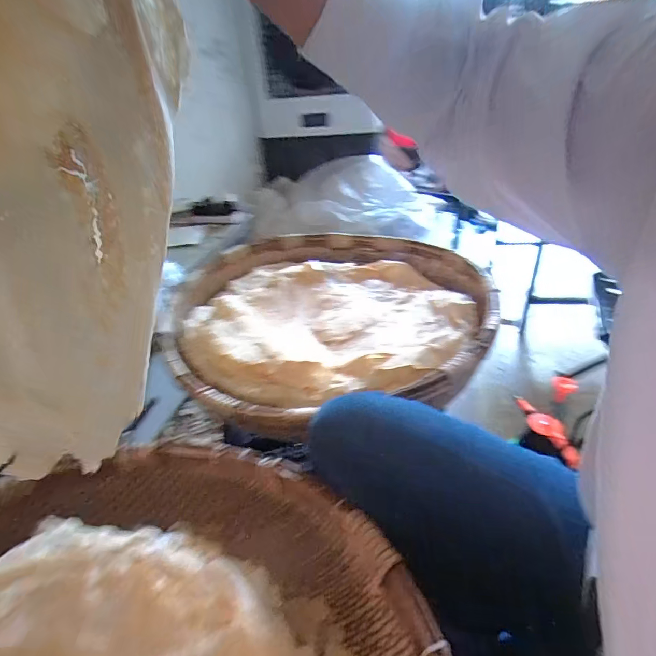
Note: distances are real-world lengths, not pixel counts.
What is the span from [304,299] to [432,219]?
3.743 ft

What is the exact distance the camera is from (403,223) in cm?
194.3

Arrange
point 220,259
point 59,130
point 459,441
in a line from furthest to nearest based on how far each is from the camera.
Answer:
point 220,259, point 459,441, point 59,130

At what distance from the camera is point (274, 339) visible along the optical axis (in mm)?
778

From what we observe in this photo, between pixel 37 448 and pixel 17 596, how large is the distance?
227 millimetres

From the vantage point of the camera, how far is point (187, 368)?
26.94 inches

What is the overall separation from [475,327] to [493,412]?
526mm

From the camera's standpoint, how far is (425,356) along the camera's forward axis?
706mm

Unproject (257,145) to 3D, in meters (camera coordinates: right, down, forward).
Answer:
(-0.383, -0.997, 2.192)

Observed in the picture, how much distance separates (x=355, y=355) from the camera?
0.721 meters

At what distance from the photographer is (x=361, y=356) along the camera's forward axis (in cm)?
70.5

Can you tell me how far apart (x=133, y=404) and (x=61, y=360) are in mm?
89

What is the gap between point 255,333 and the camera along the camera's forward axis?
784mm

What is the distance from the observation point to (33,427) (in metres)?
0.318

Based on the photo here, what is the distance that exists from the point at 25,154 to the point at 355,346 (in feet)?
1.930

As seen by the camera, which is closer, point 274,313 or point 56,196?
point 56,196

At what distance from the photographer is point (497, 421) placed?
1.174 metres

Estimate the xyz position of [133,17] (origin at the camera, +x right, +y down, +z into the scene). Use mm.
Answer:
(-117, -186, 241)

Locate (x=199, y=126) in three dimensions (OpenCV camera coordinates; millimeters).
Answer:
(-588, -923, 1841)

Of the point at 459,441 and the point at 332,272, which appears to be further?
the point at 332,272

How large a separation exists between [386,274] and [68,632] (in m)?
0.863

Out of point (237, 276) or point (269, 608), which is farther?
point (237, 276)

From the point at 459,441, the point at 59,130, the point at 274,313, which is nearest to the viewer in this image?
the point at 59,130
